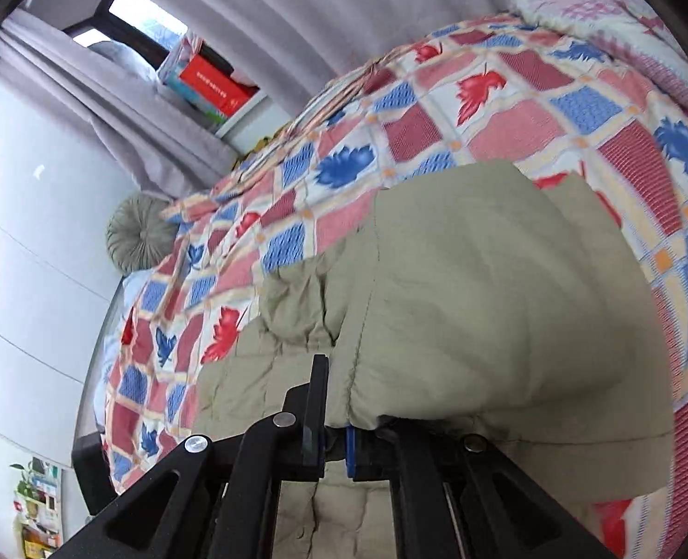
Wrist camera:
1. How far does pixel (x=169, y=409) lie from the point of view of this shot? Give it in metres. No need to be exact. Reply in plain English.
About 0.53 meters from the camera.
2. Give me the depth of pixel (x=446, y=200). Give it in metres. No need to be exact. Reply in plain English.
0.10 meters or so.
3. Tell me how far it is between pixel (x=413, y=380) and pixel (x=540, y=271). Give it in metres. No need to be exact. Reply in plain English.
~0.05 meters
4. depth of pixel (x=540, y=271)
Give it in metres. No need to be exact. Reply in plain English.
Depth: 0.08 meters.
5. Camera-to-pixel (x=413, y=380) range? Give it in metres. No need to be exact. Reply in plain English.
Looks like 0.07 meters.
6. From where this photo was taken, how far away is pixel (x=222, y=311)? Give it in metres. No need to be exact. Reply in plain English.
That's 0.56 meters.
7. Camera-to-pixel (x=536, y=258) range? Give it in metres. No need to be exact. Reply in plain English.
Its depth is about 0.08 meters.
